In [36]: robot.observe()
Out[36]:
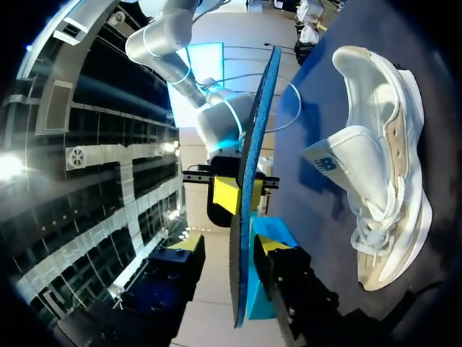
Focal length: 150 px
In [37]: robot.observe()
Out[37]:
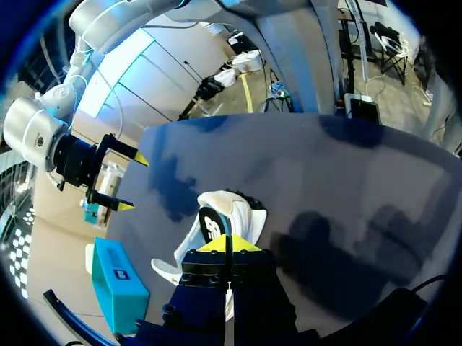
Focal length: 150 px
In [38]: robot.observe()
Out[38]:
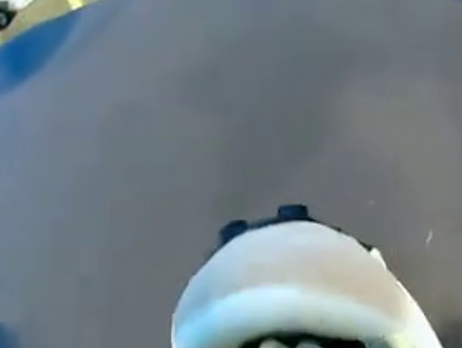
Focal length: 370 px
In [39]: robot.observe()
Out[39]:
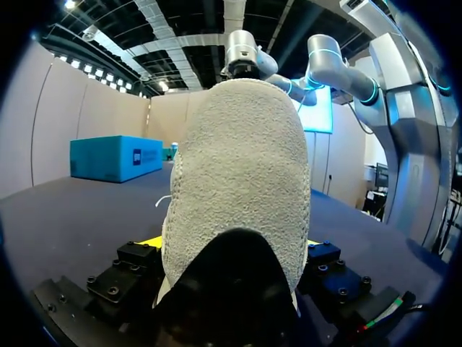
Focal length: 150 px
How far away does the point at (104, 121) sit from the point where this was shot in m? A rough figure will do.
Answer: 1.6 m
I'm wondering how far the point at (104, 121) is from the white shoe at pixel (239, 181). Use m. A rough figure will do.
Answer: 2.6 m
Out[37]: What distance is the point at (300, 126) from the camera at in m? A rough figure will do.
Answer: 0.3 m
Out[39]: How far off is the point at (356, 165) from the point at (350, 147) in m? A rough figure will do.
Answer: 0.3 m
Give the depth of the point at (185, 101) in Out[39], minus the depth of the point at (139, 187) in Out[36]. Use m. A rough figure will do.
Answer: -2.6 m
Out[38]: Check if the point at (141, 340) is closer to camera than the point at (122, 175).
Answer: yes
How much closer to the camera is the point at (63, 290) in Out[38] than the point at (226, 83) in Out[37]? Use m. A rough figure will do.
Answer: 1.8 m
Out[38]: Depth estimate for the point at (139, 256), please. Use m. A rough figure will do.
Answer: 0.2 m
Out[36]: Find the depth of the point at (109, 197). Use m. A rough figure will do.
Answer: 3.5 m
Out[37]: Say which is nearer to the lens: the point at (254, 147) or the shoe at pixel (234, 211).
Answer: the shoe at pixel (234, 211)
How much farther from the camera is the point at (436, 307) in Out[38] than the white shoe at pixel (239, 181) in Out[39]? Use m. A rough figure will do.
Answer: 0.1 m
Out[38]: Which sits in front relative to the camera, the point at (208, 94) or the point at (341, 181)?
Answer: the point at (341, 181)
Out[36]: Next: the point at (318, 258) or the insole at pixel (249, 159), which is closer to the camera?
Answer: the insole at pixel (249, 159)
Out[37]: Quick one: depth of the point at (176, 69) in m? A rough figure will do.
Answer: 1.8 m
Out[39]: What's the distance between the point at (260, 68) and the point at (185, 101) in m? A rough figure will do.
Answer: 2.3 m
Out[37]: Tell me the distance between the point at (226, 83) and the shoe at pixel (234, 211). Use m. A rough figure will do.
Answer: 2.3 m
